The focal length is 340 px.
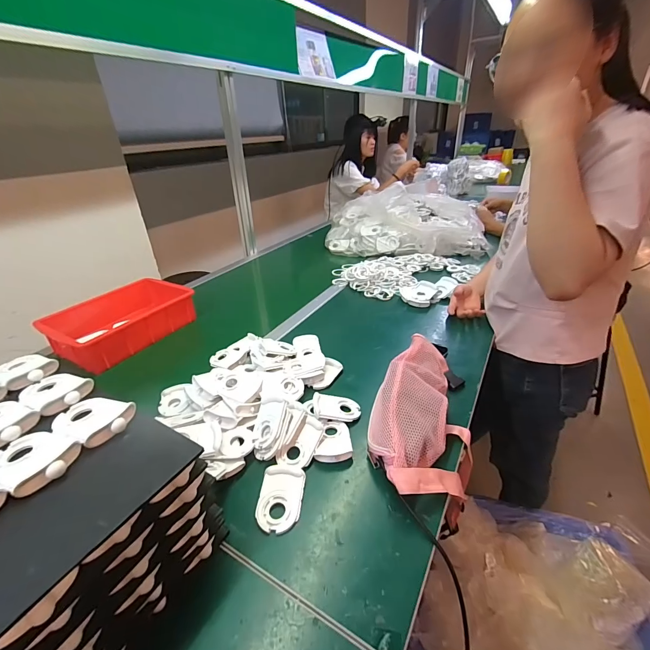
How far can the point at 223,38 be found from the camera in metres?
1.209

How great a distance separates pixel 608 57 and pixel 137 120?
1.978m

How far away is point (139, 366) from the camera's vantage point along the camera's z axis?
2.513 ft

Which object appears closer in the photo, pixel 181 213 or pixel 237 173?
pixel 237 173

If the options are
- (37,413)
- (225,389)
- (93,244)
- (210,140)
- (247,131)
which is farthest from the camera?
(247,131)

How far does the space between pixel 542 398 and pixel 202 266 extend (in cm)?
140.3

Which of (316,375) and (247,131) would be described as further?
(247,131)

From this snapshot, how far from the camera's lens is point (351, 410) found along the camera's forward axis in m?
0.592

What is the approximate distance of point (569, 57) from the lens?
1.722ft

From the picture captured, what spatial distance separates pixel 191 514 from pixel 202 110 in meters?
2.177

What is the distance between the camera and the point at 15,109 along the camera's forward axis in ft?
3.454

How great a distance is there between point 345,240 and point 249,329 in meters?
0.564

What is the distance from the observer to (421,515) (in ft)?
1.420

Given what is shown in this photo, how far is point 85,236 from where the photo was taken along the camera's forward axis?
1125 millimetres

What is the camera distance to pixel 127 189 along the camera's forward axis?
3.948 ft

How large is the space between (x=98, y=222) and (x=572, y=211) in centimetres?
132.3

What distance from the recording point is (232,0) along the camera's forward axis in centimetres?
113.4

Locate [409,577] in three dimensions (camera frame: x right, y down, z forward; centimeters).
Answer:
(9.5, 28.1, 37.5)

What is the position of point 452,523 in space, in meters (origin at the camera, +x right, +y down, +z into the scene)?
(0.235, 0.366, 0.620)

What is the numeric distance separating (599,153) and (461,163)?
6.432 ft

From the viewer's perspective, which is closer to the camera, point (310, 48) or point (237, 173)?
point (237, 173)

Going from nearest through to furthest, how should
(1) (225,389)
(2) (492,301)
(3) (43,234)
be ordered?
1. (1) (225,389)
2. (2) (492,301)
3. (3) (43,234)

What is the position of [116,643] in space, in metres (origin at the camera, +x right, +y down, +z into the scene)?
(-0.188, 0.287, 0.306)
